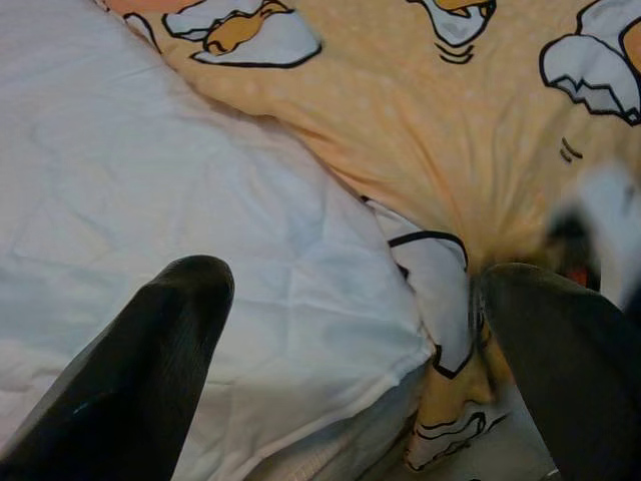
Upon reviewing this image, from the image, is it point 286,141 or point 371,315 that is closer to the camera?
point 371,315

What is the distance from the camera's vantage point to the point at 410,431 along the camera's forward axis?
432 millimetres

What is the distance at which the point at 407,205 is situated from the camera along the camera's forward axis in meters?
0.320

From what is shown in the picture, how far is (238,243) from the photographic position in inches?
12.02

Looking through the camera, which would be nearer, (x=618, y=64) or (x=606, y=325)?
(x=606, y=325)

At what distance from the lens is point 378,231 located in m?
0.317

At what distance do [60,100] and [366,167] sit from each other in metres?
0.331

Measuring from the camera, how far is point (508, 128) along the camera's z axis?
0.344 m

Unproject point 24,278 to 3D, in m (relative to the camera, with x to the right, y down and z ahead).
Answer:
(-0.212, 0.026, 0.288)

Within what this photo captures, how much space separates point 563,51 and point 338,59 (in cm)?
23.0

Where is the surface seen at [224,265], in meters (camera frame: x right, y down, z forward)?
(-0.025, 0.006, 0.102)

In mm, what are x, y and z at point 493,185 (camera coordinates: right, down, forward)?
(138, -45, 333)

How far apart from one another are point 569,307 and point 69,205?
364mm

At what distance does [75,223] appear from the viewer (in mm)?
320

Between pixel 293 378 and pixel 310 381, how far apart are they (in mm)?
11

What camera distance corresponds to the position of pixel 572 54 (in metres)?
0.409

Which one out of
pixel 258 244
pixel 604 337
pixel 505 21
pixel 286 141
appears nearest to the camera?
pixel 604 337

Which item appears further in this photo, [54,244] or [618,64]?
[618,64]

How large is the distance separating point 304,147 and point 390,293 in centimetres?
14.8

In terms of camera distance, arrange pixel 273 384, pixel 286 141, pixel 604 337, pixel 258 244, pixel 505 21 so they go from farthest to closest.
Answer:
pixel 505 21, pixel 286 141, pixel 258 244, pixel 273 384, pixel 604 337

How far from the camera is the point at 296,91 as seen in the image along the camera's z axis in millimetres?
369

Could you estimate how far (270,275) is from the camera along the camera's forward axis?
29.2cm

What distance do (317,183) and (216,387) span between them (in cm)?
17.4
